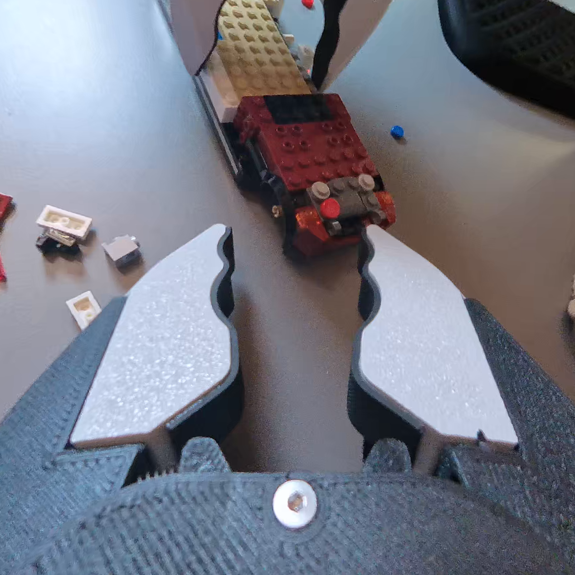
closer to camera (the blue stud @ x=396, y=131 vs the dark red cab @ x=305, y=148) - The dark red cab
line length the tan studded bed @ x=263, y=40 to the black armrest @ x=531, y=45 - 23.1 centimeters
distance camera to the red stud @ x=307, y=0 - 22.2 centimeters
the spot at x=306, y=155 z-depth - 15.3 centimeters
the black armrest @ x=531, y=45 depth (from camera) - 26.1 centimeters
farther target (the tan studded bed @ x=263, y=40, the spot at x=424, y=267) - The tan studded bed @ x=263, y=40
